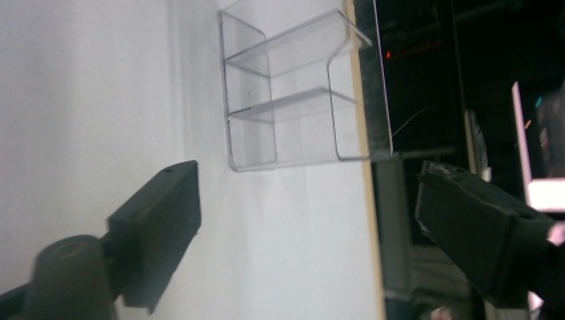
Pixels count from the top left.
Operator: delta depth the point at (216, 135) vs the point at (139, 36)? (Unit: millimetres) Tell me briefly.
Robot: It's 39 mm deeper.
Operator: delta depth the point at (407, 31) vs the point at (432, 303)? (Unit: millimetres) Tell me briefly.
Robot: It's 331 mm deeper.
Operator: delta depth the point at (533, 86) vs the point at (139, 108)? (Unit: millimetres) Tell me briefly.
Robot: It's 1328 mm deeper.
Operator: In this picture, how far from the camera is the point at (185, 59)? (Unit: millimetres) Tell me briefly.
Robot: I'd say 191 mm.
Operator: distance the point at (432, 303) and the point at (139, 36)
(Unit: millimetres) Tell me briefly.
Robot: roughly 1689 mm
